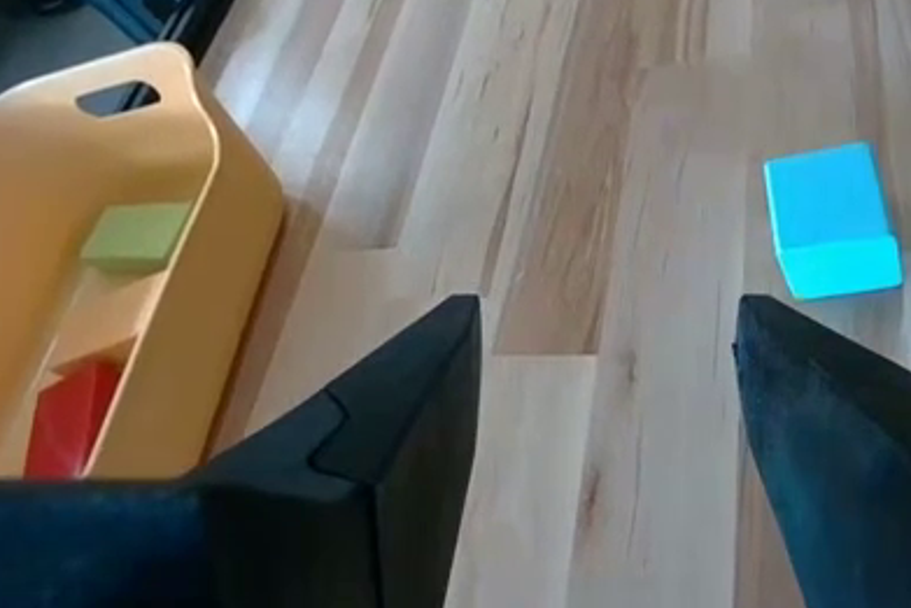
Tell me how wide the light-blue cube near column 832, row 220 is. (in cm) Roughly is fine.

Looks like 3 centimetres.

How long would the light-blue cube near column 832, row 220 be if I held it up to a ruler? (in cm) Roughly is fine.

It's 4 centimetres long.

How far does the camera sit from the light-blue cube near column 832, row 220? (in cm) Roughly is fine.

Estimated at 19 centimetres.

